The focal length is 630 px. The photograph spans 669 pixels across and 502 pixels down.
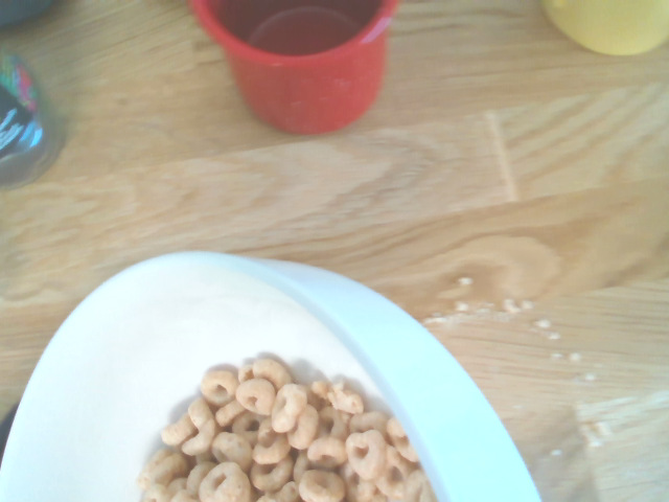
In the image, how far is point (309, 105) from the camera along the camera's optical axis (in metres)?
0.30

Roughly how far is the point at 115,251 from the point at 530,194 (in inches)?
8.23

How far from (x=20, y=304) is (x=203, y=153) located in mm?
115

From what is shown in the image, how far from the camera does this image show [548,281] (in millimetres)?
309

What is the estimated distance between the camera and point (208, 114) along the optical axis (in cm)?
33.1

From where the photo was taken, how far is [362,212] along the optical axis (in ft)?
1.04

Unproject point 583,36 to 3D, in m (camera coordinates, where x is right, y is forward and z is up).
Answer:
(0.126, 0.327, 0.108)

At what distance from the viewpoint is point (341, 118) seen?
1.047 ft

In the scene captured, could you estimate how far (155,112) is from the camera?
332 mm

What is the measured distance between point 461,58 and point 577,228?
106 millimetres

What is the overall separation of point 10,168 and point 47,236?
3.7 cm

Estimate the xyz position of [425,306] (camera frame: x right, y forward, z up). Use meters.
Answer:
(0.043, 0.307, -0.029)

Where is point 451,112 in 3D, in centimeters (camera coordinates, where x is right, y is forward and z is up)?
(5.9, 32.8, 6.9)

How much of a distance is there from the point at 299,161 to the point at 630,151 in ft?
0.55

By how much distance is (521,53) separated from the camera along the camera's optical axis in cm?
33.4

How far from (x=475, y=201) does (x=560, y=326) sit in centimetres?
7.3

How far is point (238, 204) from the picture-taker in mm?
320

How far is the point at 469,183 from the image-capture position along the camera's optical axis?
321 mm
